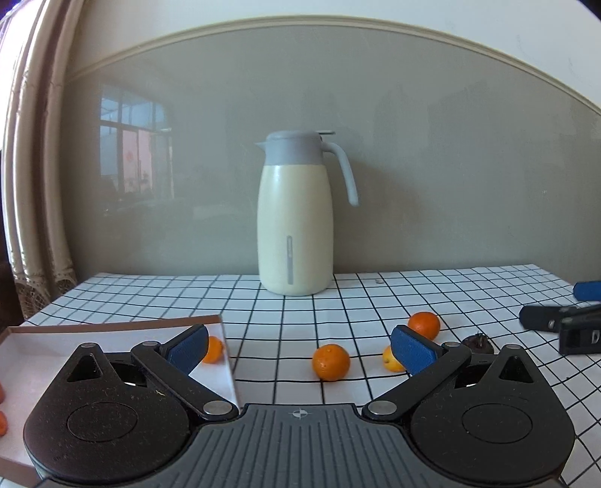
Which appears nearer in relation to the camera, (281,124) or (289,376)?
(289,376)

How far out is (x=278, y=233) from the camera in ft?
1.469

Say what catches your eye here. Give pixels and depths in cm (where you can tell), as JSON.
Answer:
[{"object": "grey lid", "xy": [293, 150], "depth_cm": 42.1}, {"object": "orange", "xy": [214, 348]}, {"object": "small yellow-orange fruit", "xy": [388, 359]}]

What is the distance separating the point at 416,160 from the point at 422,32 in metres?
0.333

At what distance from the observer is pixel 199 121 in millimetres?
515

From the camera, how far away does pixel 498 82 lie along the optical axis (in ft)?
1.541

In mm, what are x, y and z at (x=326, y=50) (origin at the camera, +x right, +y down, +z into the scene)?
(55, -444, 472)

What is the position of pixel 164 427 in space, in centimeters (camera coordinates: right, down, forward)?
(-3.1, 3.8, 5.0)

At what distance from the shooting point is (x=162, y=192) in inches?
21.84

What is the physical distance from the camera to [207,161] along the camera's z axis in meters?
0.539

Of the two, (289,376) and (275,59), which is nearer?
(289,376)

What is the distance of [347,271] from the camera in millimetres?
602

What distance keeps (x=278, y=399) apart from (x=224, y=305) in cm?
22.9

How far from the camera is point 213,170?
1.787 ft

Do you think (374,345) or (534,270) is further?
(534,270)

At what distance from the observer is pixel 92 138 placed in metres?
0.510

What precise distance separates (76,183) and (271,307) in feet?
1.996

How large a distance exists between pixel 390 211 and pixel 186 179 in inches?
17.35
